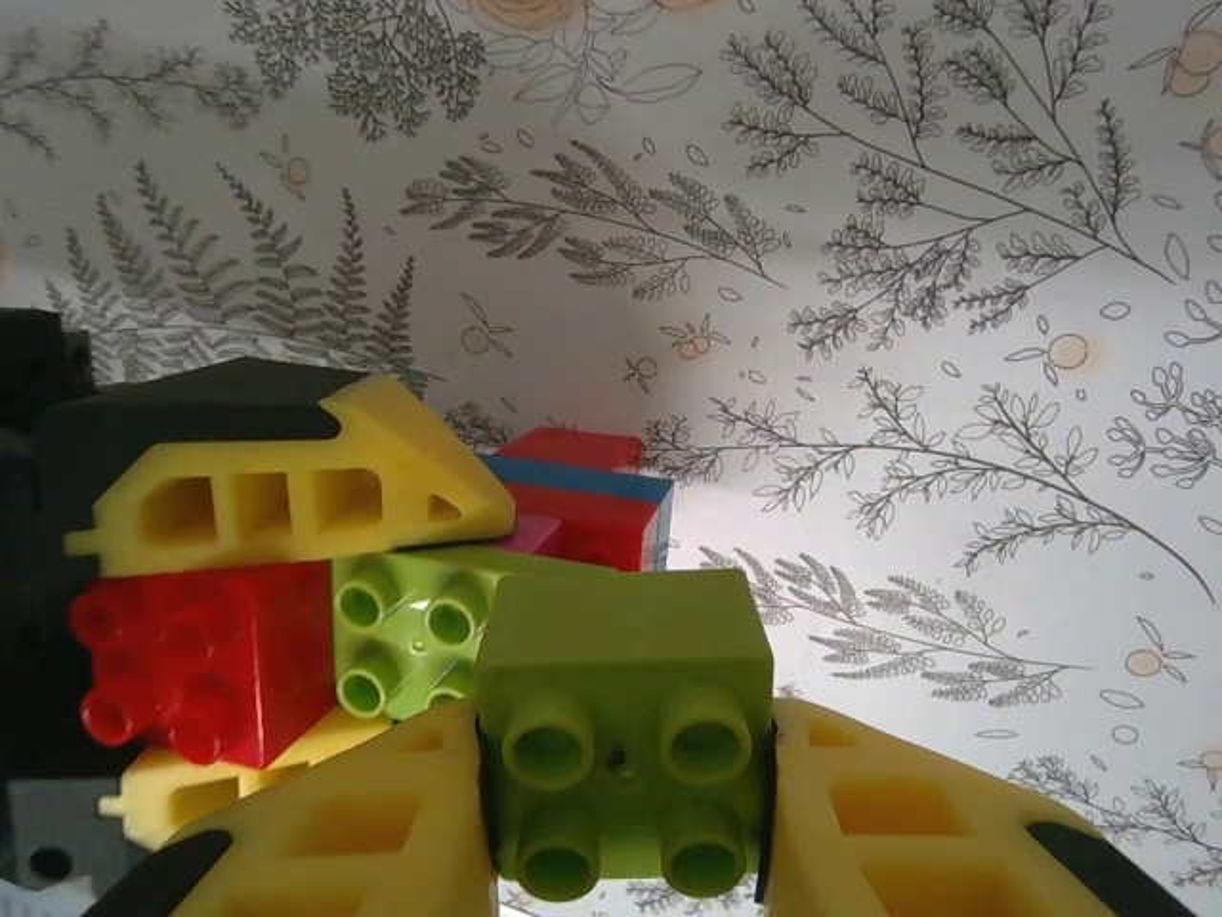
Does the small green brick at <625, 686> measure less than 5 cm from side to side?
yes
